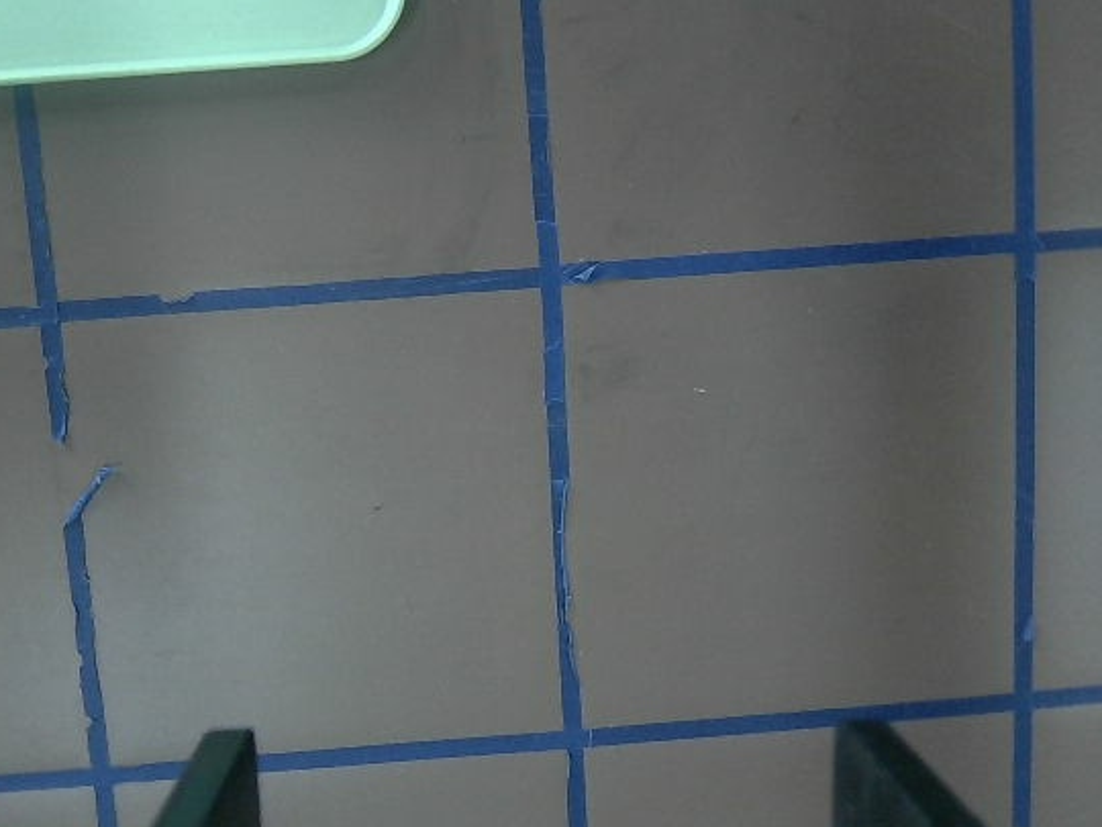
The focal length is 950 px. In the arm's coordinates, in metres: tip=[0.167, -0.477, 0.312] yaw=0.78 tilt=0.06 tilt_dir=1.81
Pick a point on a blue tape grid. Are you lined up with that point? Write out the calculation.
Blue tape grid: at (1025, 244)
Going straight down, the gripper lands at: (479, 490)
Gap right in the image ≈ 0.271 m
Gap up in the image ≈ 0.117 m
Image right, in the arm's axes = (cos(yaw), sin(yaw)) = (cos(0.78), sin(0.78)) = (0.711, 0.703)
Image up, in the arm's axes = (-sin(yaw), cos(yaw)) = (-0.703, 0.711)
Move = gap right × image right + gap up × image up = 0.271 × (0.711, 0.703) + 0.117 × (-0.703, 0.711) = (0.110, 0.274) m
Goal = tip + move = (0.167, -0.477) + (0.110, 0.274) = (0.277, -0.203) m
Length of the move = √(0.110² + 0.274²) = 0.295 m
Lined up (within 0.02 m)? 0.295 ≥ 0.02, so no
